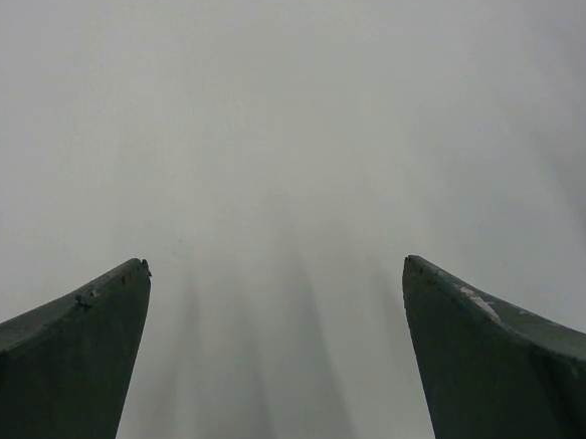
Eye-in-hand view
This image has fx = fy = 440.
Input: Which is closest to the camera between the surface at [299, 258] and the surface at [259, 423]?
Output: surface at [259, 423]
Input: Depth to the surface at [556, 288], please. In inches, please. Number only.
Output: 8.8
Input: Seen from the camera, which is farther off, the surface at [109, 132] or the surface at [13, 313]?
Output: surface at [109, 132]
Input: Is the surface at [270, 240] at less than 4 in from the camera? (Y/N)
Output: N
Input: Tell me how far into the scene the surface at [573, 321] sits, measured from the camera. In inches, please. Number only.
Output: 8.5
